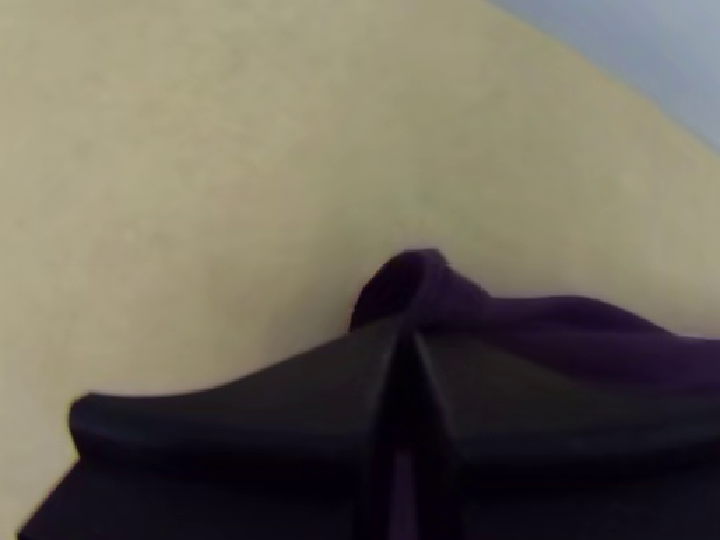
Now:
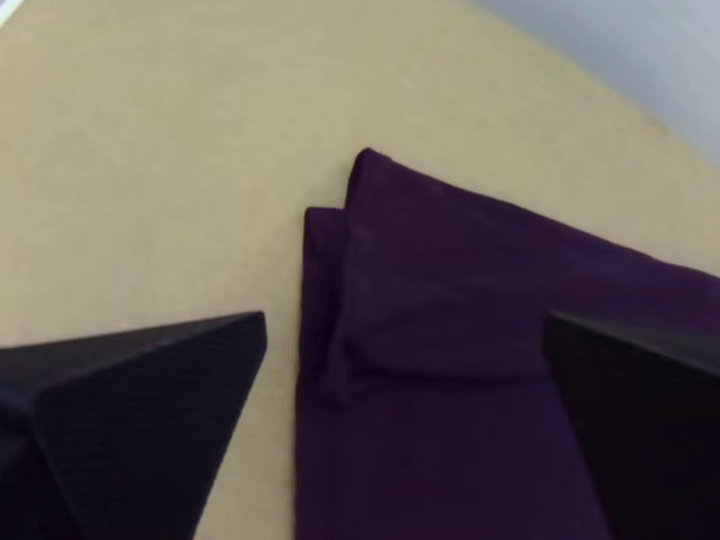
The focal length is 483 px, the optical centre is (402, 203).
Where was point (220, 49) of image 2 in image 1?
[100, 204]
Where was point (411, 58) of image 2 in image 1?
[442, 163]
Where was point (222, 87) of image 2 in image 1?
[107, 290]
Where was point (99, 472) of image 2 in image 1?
on the gripper
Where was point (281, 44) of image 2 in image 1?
[206, 175]
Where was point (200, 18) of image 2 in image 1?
[69, 138]
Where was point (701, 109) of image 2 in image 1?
out of view
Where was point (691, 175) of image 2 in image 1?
out of view
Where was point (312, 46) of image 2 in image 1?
[263, 172]
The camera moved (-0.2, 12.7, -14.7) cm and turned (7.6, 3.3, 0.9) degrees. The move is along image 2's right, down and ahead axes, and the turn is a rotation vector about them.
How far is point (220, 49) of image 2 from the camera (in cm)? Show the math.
Match in image 1: (100, 204)
Lens distortion: too large to triangulate
Depth ≈ 29.7 cm
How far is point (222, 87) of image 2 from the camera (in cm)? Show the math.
Match in image 1: (107, 290)
Lens distortion: too large to triangulate
Depth ≈ 28.6 cm
